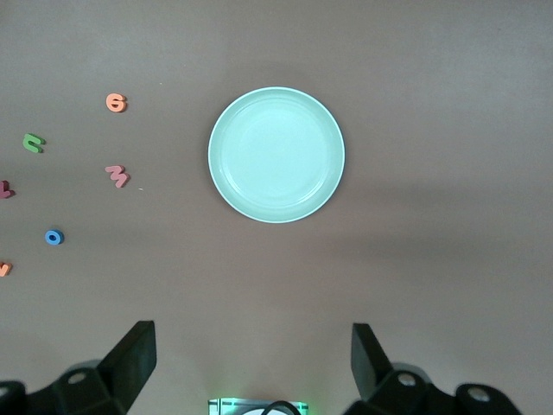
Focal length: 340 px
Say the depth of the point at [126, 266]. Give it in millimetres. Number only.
567
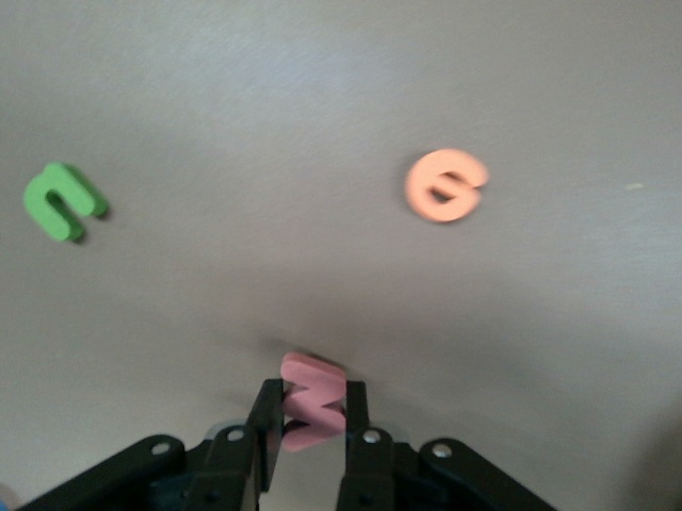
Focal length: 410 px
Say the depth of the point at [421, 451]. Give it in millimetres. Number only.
110
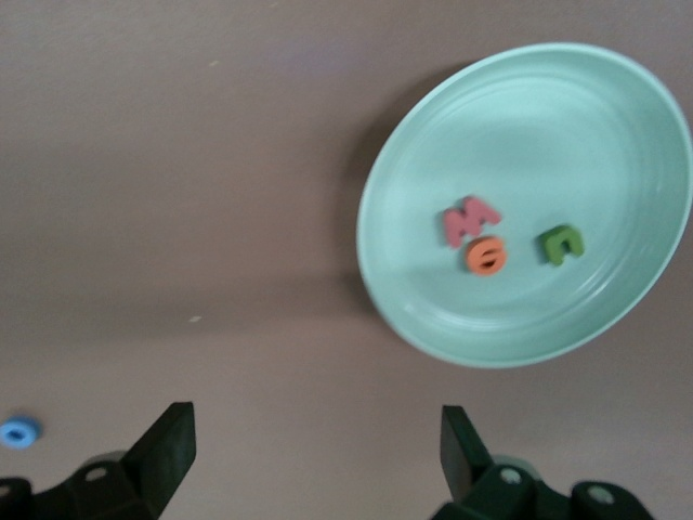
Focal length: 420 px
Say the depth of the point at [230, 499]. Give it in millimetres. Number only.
365
